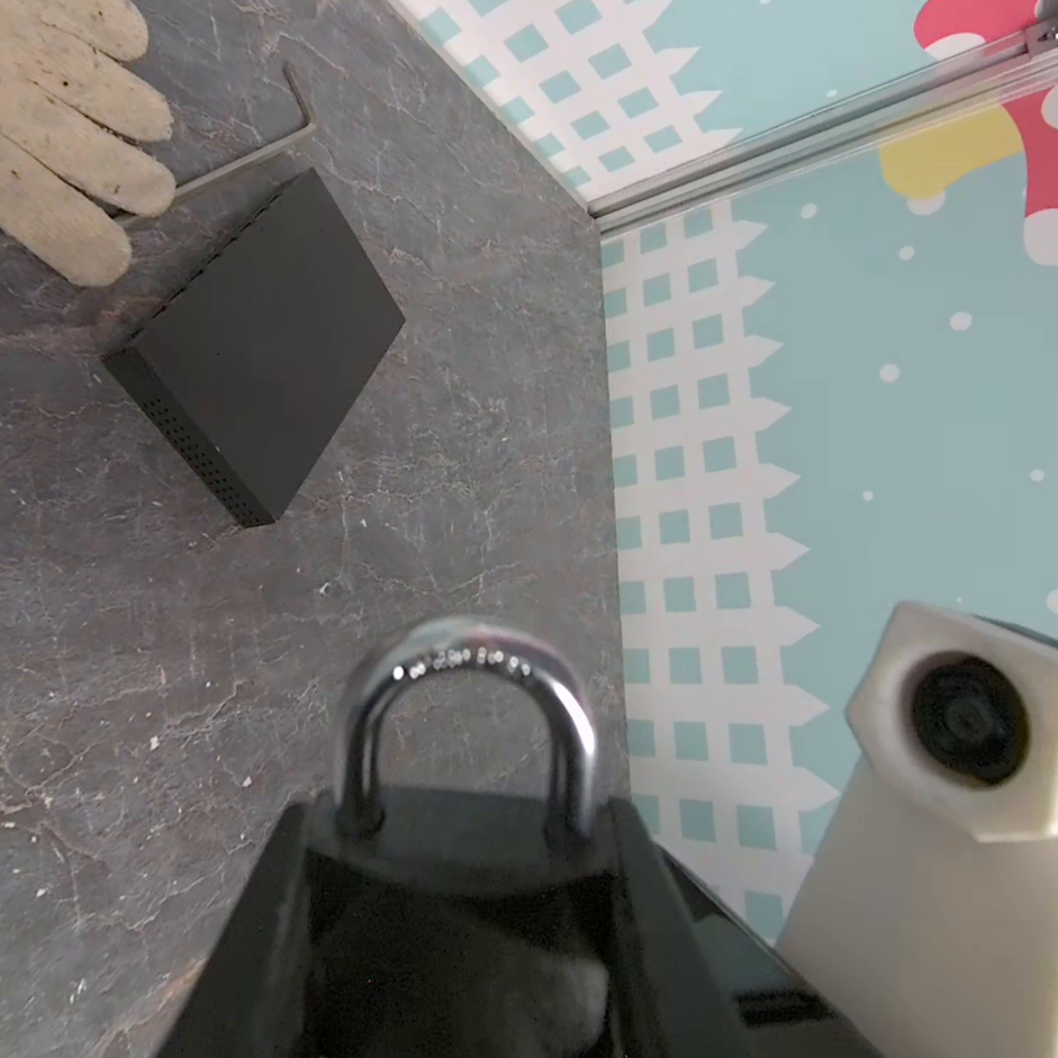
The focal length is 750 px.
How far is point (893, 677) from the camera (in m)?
0.142
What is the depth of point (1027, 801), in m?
0.122
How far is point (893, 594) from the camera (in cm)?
60.5
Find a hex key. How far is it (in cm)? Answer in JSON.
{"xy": [299, 108], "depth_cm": 45.1}
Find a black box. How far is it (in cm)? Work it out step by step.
Position in the image: (265, 341)
Opposite edges: (200, 269), (345, 416)
Size in the image = √((345 - 200)² + (416 - 269)²) = 206 px
Real size ≈ 10.0 cm
Distance from the camera = focal length × real size / size in the image = 750 × 10.0 / 206 = 36.4 cm
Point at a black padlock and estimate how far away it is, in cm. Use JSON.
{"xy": [464, 861], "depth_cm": 7.7}
